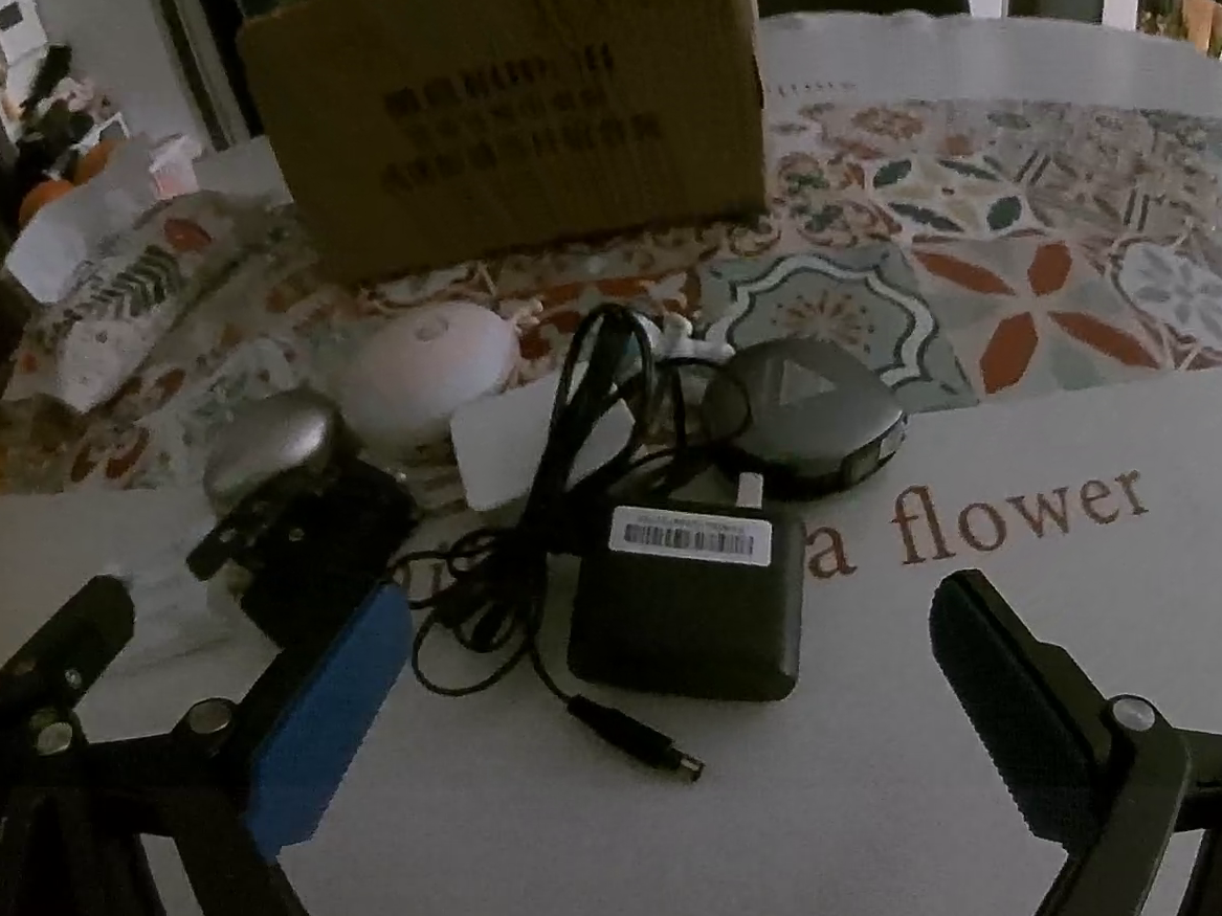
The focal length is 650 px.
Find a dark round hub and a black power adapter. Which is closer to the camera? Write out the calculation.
Dark round hub: at (801, 412), depth: about 17.5 cm
Black power adapter: at (691, 611), depth: about 13.5 cm
Depths: 13.5 < 17.5
Closer: black power adapter
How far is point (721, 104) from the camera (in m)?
0.25
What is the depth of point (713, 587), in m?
0.14
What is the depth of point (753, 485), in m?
0.16
